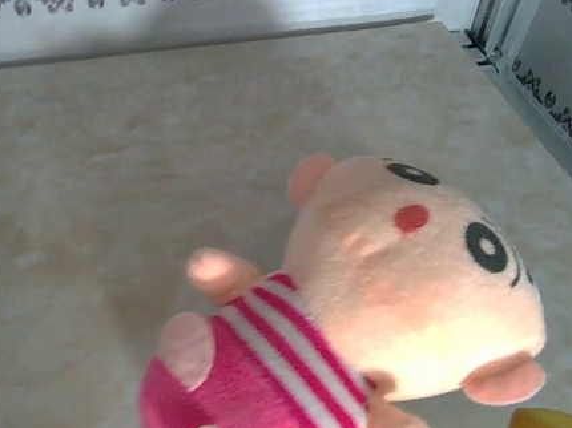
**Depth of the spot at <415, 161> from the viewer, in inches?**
About 14.8 in.

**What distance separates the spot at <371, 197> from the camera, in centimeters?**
About 21.9 cm.

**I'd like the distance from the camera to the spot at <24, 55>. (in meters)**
About 0.446 m.

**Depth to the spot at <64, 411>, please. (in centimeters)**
About 24.2 cm.

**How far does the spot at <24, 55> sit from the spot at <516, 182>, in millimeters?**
About 410 mm.

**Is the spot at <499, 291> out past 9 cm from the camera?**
Yes.

